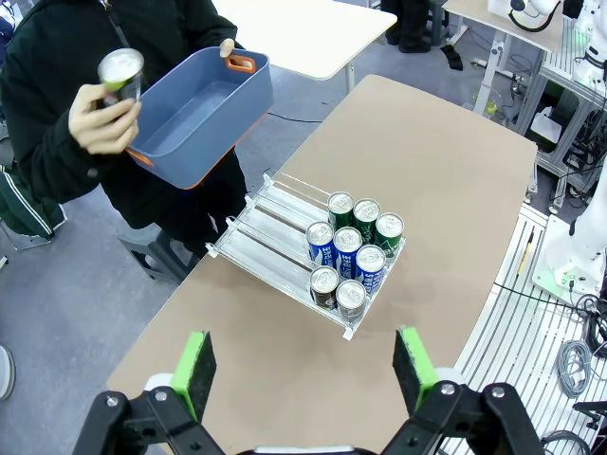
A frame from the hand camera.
What is the depth value of the spot at (270,185)?
=> Around 0.851 m.
how far apart the spot at (55,26) and the spot at (219,17)
=> Around 0.418 m, point to point.
Find which of the spot at (55,26) and the spot at (314,119) lies farther from the camera.
=> My answer is the spot at (314,119).
Is the spot at (219,17) nearer the camera than the spot at (232,423), or is it the reverse?
=> the spot at (232,423)
Tell me the distance from the camera to the spot at (197,172).
=> Close to 0.546 m.
How far into the scene is the spot at (394,173), counting from the camera?
=> Depth: 0.834 m.
